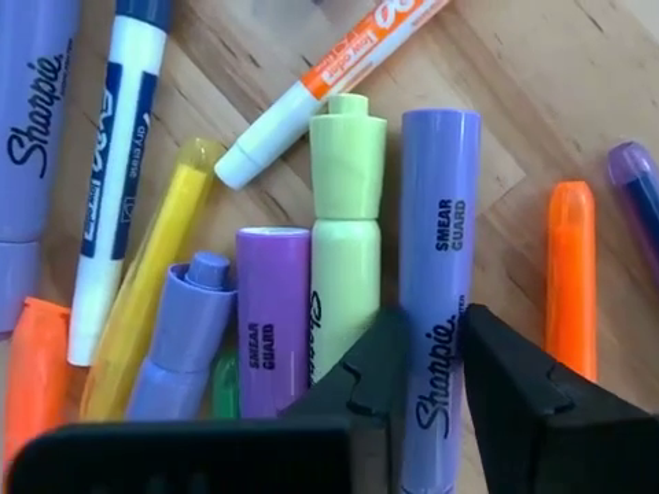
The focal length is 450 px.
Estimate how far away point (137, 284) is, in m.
0.09
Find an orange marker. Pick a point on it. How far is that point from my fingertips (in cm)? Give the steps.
Where the fingertips would meet: at (438, 323), depth ~ 10.9 cm
Orange marker: at (569, 275), depth ~ 9.0 cm
Forward = object depth - fingertip depth = 9.0 - 10.9 = -1.9 cm
Right of the fingertips ~ 2.4 cm
Down from the fingertips ~ -1.3 cm
Straight-line distance = sqrt(forward**2 + right**2 + down**2) = sqrt((-1.9)**2 + 2.4**2 + (-1.3)**2) = 3.3 cm
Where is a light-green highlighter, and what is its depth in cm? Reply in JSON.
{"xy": [346, 233], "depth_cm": 8.0}
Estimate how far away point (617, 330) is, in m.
0.10
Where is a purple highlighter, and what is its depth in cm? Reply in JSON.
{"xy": [438, 220], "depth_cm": 8.2}
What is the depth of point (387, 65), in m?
0.09
